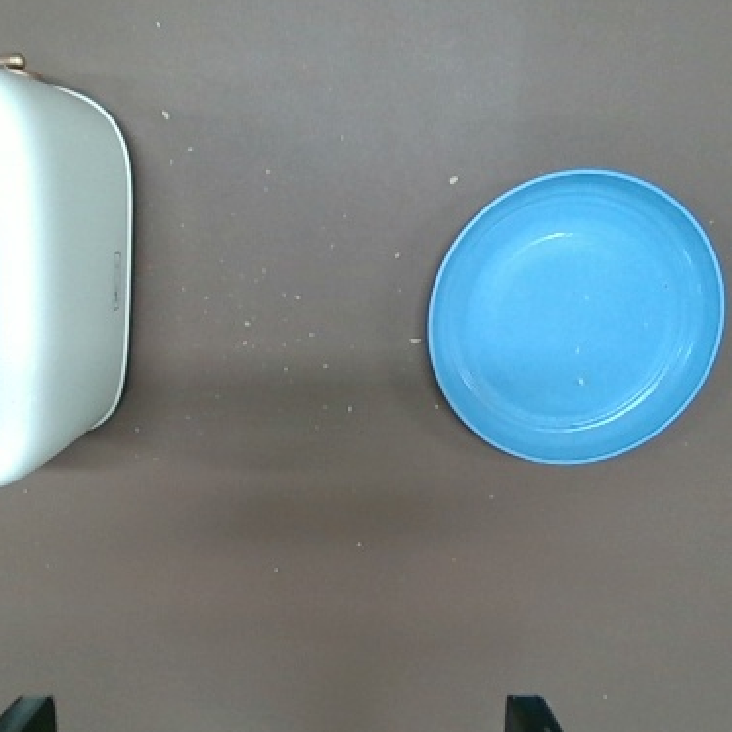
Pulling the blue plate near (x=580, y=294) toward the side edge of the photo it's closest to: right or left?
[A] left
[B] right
B
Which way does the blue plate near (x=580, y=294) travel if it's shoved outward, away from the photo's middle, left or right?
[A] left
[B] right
B
